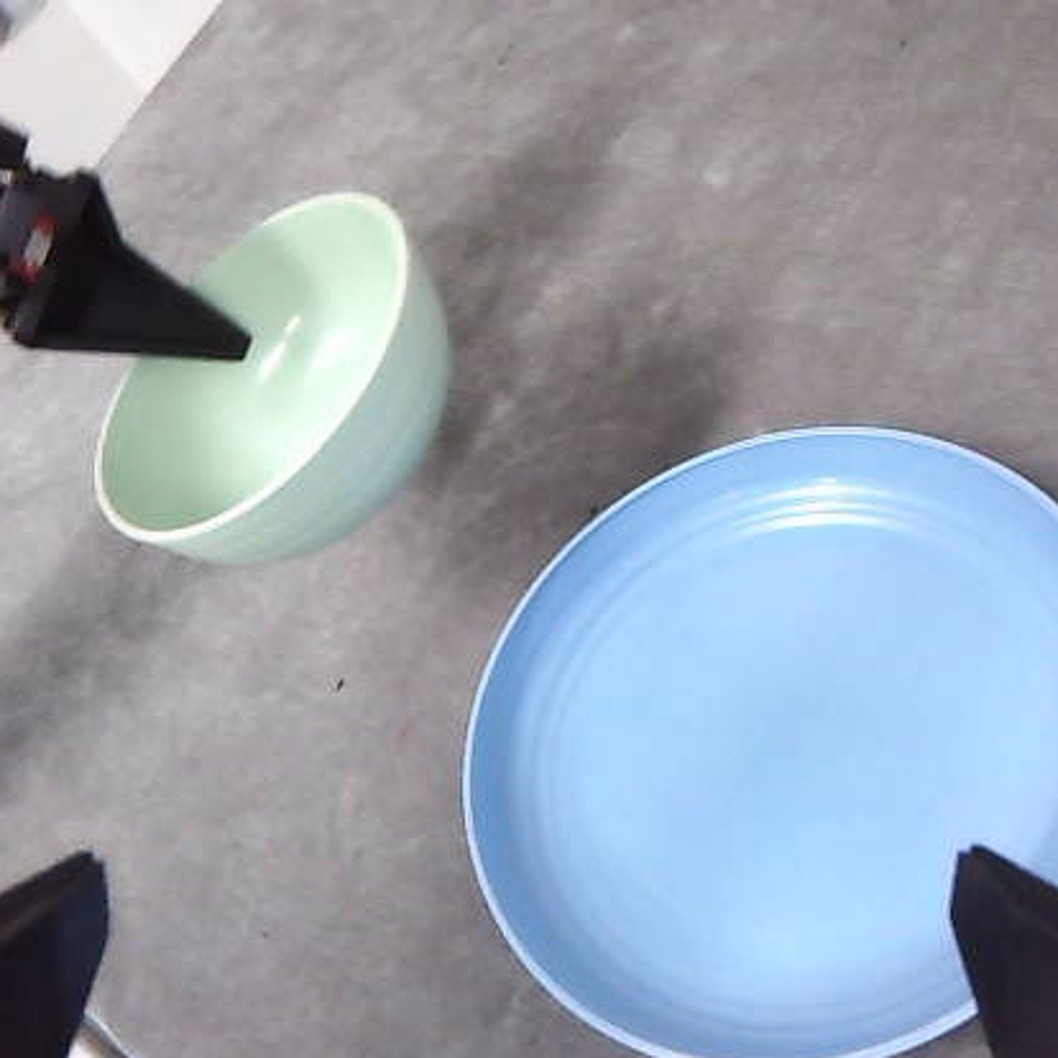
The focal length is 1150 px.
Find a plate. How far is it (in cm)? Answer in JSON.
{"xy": [834, 658], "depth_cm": 35.7}
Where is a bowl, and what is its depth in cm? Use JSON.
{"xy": [256, 458], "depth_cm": 42.9}
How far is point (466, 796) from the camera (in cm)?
36.2
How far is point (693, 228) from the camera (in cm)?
48.3
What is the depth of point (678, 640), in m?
0.381
